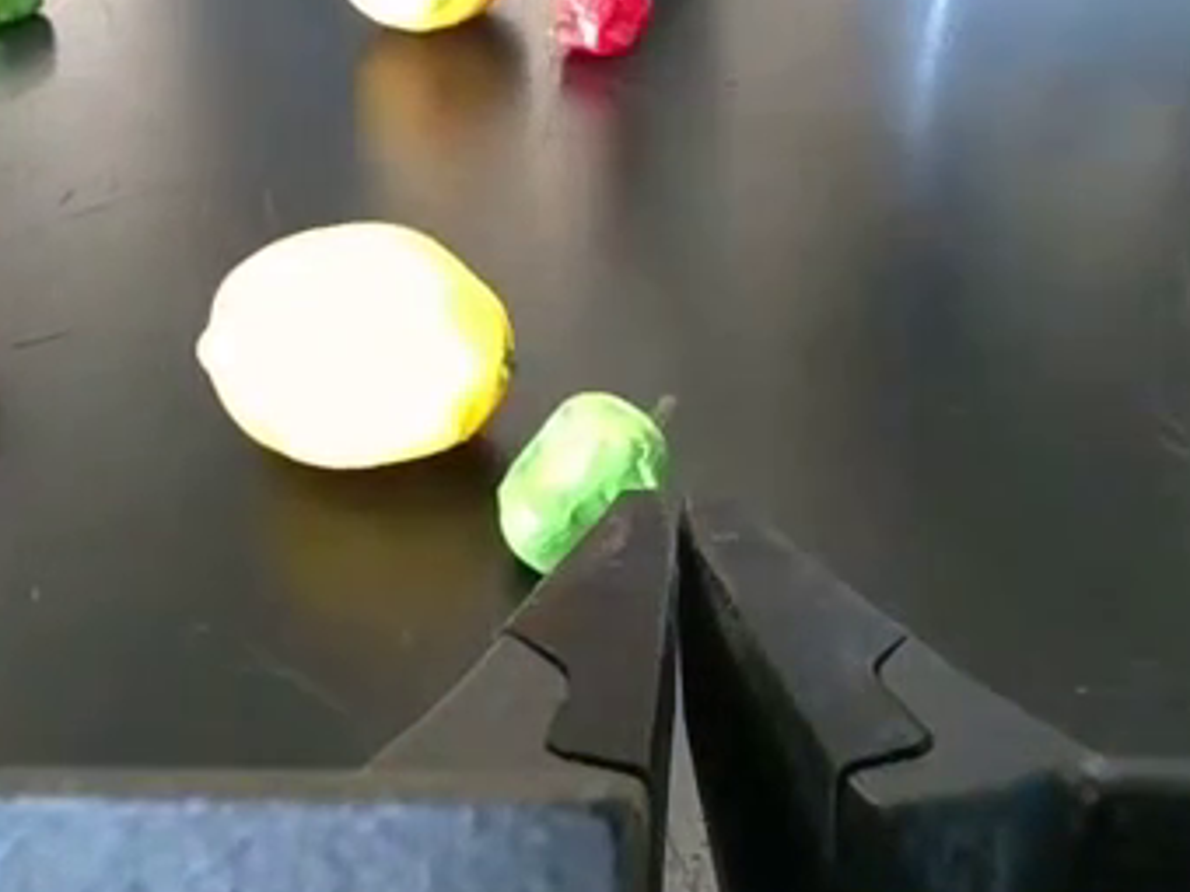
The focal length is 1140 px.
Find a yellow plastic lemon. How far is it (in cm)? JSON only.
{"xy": [355, 344], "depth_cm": 23.7}
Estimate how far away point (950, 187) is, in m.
0.35
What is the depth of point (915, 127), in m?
0.38
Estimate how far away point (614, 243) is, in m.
0.33
